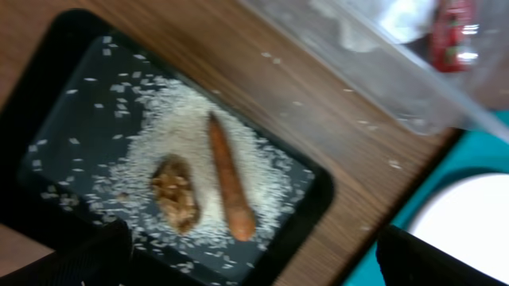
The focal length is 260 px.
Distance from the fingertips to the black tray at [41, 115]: 24 centimeters.
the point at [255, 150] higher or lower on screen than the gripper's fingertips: Higher.
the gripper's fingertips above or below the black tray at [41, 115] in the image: Below.
